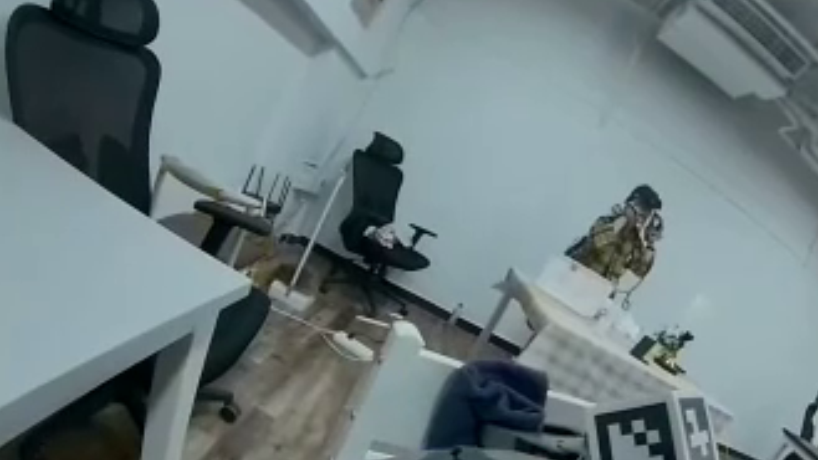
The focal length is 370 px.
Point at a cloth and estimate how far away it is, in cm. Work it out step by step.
Position in the image: (488, 394)
Edges: (436, 405), (543, 405)
Size in pixels = 543 − 436 = 107 px
True size ≈ 10.2 cm
Depth = focal length × true size / size in pixels = 370 × 10.2 / 107 = 35.3 cm
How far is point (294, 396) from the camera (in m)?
1.361
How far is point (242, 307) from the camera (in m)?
0.923
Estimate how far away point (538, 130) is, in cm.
271.1
